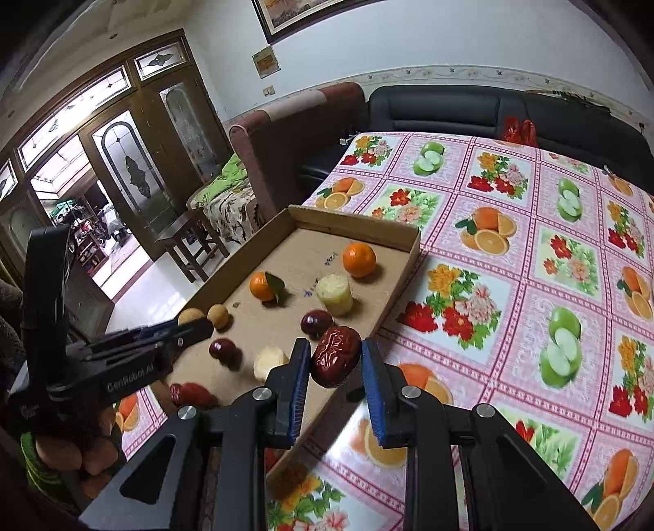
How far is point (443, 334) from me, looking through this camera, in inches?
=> 8.3 inches
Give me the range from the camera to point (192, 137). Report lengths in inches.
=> 91.9 inches
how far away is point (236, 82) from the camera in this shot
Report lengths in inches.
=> 77.8 inches
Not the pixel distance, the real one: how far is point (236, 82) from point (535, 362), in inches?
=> 124.7 inches
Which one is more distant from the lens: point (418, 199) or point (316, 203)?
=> point (316, 203)
